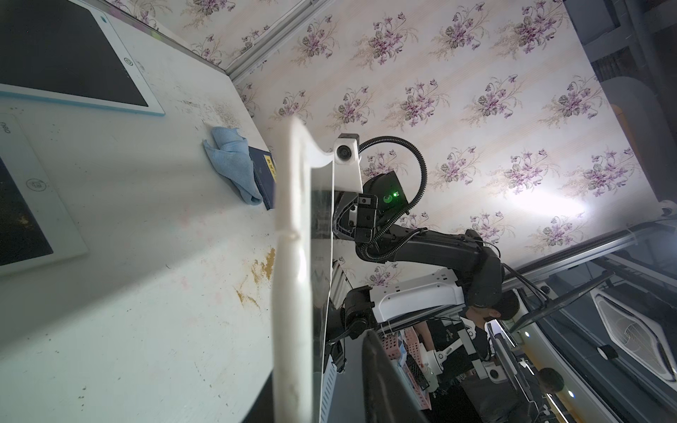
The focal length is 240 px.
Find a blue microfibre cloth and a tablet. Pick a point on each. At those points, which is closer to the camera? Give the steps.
Blue microfibre cloth: pixel (231, 162), depth ≈ 52.2 cm
Tablet: pixel (67, 60), depth ≈ 32.5 cm
Comparison: 32.5 < 52.2
Closer: tablet
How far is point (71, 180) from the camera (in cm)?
27.1
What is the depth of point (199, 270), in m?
0.367
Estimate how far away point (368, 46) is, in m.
0.769
